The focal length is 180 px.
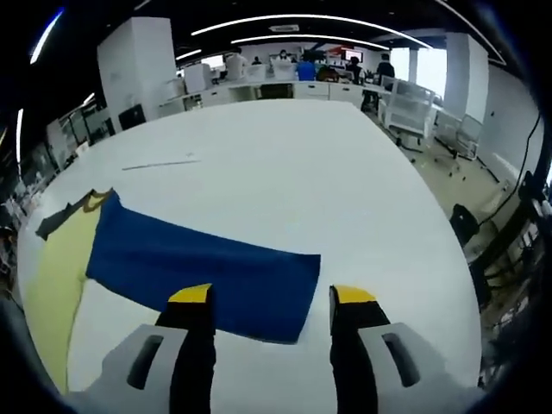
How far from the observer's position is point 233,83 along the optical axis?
1.959 m

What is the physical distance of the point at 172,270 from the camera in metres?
0.167

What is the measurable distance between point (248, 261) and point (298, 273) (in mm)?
49

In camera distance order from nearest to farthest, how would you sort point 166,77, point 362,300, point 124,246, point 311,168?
point 362,300, point 124,246, point 311,168, point 166,77

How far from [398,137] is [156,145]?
2226 millimetres

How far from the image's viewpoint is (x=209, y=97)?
1892 millimetres

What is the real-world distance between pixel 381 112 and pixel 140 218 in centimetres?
210.9

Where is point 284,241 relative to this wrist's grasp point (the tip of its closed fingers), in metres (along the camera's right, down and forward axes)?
(0.001, -0.019, 0.062)

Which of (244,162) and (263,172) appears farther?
(244,162)

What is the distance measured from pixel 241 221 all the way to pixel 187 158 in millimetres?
246

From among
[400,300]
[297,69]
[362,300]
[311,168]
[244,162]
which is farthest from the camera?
[297,69]

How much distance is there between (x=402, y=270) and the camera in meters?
0.145

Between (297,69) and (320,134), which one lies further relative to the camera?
(297,69)

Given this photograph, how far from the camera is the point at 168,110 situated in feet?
7.800

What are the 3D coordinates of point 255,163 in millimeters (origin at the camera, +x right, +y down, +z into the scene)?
(-29, -77, 313)

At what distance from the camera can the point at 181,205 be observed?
247 millimetres

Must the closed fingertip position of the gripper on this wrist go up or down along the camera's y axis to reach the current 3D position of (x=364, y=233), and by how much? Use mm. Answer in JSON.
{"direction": "up", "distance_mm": 26}

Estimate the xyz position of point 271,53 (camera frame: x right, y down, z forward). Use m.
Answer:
(-0.042, -5.218, 4.575)

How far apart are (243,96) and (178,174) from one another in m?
2.456

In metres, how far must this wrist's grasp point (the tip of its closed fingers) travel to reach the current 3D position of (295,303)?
0.028

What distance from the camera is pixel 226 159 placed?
333mm

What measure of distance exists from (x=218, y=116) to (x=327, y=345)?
0.714 meters

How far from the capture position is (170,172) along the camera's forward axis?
1.067 feet

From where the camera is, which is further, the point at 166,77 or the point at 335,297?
the point at 166,77

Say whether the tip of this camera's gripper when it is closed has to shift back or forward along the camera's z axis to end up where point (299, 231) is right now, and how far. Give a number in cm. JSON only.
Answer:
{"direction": "forward", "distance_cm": 7.0}

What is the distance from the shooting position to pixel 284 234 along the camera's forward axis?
0.197 metres

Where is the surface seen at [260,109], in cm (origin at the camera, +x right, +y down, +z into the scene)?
(-4.6, -36.3, 61.1)
